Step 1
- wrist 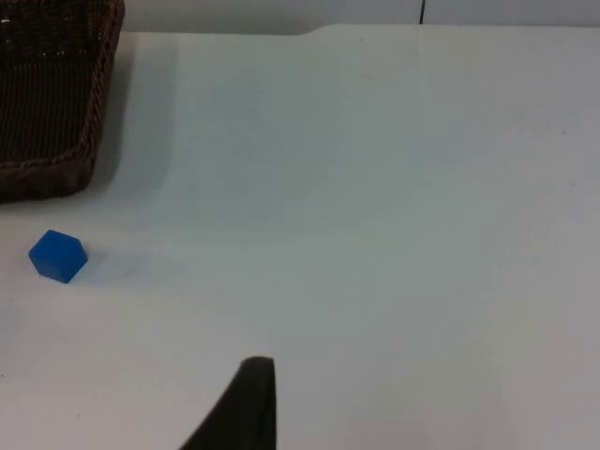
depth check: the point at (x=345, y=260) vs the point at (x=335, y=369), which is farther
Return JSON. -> {"answer": "point at (x=345, y=260)"}
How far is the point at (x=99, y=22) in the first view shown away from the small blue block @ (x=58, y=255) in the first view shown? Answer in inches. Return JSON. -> {"answer_in": 13.0}
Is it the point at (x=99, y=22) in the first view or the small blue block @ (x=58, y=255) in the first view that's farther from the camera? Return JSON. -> {"answer": "point at (x=99, y=22) in the first view"}
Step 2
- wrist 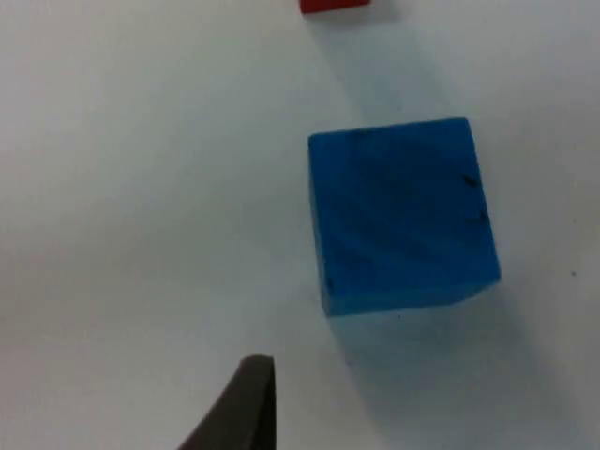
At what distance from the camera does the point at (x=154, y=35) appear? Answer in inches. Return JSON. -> {"answer_in": 8.9}
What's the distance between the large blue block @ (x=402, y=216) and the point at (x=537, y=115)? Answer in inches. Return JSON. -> {"answer_in": 3.9}
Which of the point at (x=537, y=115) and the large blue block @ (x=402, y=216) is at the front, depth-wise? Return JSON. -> {"answer": "large blue block @ (x=402, y=216)"}
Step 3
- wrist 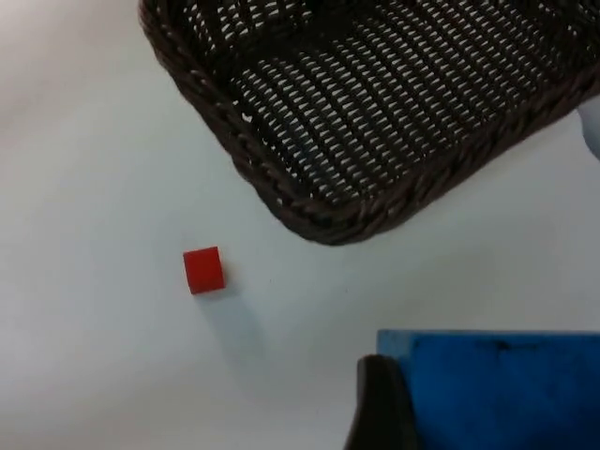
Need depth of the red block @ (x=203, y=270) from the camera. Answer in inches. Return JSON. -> {"answer_in": 18.6}
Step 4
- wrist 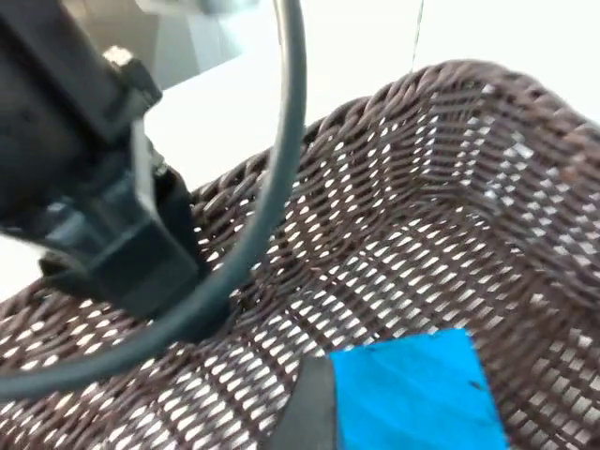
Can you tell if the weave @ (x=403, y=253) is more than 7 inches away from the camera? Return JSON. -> {"answer": true}
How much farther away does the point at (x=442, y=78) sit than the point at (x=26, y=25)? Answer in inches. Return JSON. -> {"answer_in": 4.7}
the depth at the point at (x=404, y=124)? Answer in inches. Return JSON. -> {"answer_in": 11.0}
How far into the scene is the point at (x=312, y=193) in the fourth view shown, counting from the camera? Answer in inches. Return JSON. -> {"answer_in": 10.7}
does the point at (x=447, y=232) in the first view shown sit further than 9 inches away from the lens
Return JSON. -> {"answer": true}
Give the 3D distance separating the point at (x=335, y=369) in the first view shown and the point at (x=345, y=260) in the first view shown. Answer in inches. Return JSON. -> {"answer_in": 4.1}
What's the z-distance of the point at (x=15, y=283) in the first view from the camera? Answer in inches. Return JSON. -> {"answer_in": 18.9}
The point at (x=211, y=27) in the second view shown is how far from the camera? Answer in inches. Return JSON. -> {"answer_in": 8.9}
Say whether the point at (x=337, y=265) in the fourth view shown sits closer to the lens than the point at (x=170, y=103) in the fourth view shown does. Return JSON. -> {"answer": true}
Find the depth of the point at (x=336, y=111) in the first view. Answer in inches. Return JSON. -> {"answer_in": 24.3}
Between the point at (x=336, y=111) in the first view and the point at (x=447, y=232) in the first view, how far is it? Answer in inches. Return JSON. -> {"answer_in": 7.7}
